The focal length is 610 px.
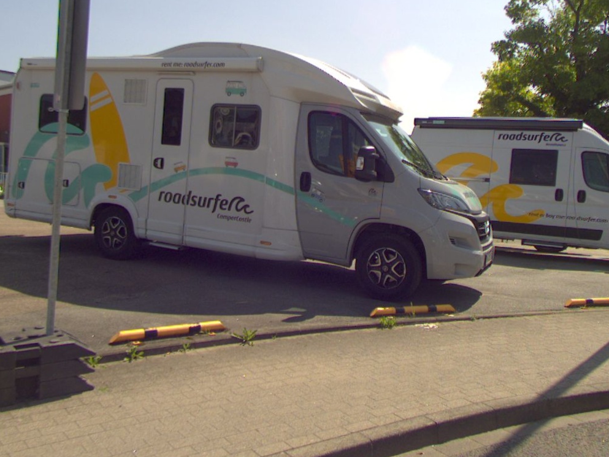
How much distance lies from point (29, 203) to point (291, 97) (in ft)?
14.4

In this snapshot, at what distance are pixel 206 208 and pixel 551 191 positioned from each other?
701cm

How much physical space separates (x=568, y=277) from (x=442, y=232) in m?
3.38

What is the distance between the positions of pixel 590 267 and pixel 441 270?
201 inches

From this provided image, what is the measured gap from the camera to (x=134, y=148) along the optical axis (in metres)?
7.94

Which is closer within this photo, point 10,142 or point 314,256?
point 314,256

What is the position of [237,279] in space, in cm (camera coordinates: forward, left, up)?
(733, 81, -58)

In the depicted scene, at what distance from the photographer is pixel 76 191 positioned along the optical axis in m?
8.39

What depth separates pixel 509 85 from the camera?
33.5 m

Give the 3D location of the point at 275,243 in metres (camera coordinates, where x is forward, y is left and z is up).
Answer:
(7.13, 0.34, -0.17)

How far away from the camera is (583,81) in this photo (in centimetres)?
3073

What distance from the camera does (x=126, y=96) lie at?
7.95 meters

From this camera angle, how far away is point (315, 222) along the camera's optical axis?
7031 millimetres

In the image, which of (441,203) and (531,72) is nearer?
(441,203)

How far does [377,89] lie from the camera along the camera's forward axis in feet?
24.6

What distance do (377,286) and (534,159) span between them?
6.35 m

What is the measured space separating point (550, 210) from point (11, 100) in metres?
9.41

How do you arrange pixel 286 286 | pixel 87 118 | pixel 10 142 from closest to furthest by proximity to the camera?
1. pixel 286 286
2. pixel 87 118
3. pixel 10 142

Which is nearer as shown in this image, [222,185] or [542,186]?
[222,185]

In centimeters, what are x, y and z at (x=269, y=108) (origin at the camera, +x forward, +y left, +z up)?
(708, 42, 136)

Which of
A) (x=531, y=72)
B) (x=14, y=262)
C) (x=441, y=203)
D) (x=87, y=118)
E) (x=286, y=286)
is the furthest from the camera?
(x=531, y=72)

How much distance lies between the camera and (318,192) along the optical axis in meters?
7.05

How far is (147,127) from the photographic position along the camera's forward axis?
784cm
